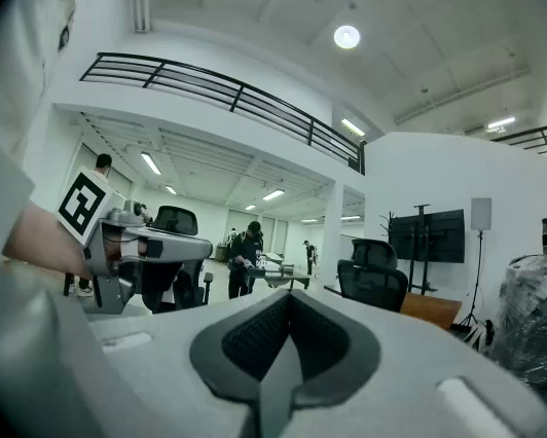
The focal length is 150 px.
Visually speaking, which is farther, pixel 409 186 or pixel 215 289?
pixel 215 289

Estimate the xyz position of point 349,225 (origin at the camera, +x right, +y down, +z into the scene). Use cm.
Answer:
(304.9, 29.7, 580.0)

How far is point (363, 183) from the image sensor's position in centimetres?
297.9

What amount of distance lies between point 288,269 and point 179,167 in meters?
3.609

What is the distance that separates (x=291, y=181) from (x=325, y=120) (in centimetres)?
167.7

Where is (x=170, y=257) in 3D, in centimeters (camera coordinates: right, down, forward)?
(-12.9, 4.8, 17.5)

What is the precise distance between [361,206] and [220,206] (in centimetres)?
541.0

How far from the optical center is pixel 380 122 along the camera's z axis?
3.777m

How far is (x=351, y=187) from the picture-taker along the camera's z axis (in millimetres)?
2816

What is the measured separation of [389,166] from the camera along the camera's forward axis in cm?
249.6

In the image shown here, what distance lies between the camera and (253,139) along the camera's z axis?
209.1cm

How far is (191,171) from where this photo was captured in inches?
147.47

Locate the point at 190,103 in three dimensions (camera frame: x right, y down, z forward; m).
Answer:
(-1.214, -1.599, 1.750)

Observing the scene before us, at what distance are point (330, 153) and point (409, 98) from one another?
4.282 m

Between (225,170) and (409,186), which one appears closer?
(409,186)

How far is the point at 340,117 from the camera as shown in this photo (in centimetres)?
482.9

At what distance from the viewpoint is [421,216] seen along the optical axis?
161.4 centimetres

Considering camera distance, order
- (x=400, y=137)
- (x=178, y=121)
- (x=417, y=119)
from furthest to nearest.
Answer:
(x=417, y=119), (x=400, y=137), (x=178, y=121)

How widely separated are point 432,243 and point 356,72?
520.5cm

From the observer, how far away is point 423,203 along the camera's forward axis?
182.7 cm

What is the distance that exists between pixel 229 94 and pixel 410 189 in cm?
354.9

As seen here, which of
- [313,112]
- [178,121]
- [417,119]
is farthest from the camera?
[417,119]

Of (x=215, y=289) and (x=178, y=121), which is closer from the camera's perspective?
(x=178, y=121)
